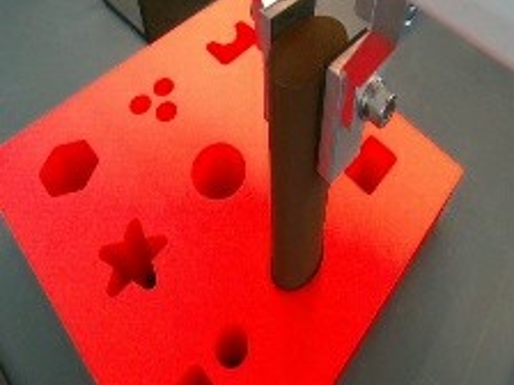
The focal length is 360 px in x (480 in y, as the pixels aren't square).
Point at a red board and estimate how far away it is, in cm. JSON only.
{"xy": [138, 205], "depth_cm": 21.5}
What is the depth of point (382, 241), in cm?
21.4
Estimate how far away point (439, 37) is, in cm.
38.9
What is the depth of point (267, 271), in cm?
20.1
